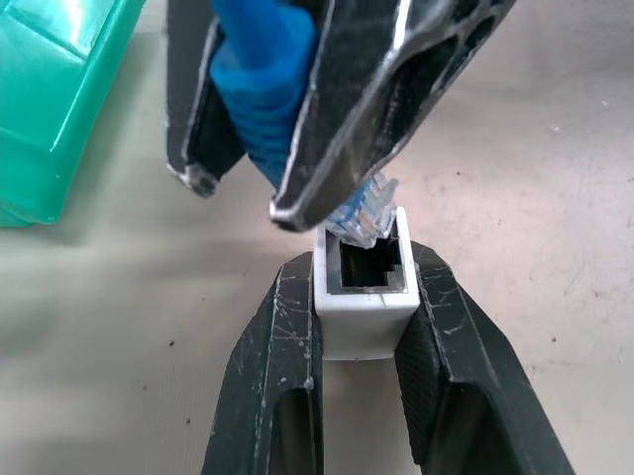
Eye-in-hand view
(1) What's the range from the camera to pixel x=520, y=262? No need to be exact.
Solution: 4 inches.
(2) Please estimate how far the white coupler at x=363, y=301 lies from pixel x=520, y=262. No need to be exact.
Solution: 2 inches.
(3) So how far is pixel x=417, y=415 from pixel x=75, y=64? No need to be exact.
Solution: 5 inches.
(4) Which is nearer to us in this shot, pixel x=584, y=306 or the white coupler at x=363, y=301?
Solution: The white coupler at x=363, y=301.
